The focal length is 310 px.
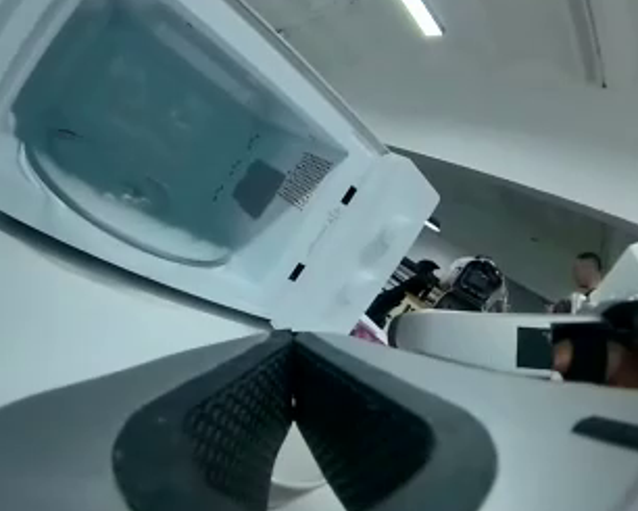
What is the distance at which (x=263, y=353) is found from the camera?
3.89 inches

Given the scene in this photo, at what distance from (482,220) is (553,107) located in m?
2.081

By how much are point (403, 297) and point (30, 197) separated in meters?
2.841

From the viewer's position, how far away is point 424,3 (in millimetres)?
1961

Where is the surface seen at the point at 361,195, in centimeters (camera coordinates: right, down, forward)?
(4.7, -6.4, 33.6)

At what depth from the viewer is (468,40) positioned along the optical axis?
8.995ft

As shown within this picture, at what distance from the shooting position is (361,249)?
33.8 cm

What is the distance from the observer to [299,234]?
32.5cm

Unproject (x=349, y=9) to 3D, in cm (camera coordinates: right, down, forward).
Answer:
(47.2, -314.4, 325.9)

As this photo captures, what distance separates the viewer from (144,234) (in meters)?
0.244

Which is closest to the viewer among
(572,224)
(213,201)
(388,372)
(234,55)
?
(388,372)

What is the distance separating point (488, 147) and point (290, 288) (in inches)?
129.91

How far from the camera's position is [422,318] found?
154mm

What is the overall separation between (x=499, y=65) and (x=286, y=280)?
3823 millimetres

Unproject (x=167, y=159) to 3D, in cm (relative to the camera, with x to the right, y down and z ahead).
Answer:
(-23.3, -14.0, 43.1)

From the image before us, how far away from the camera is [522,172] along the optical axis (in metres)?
2.693

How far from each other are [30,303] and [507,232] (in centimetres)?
498.0

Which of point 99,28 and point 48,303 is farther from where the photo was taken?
point 99,28

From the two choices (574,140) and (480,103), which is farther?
(480,103)

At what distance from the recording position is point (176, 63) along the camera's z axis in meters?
0.360

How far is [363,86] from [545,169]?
106.30 inches

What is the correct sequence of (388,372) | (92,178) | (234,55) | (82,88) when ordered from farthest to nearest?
(82,88)
(92,178)
(234,55)
(388,372)
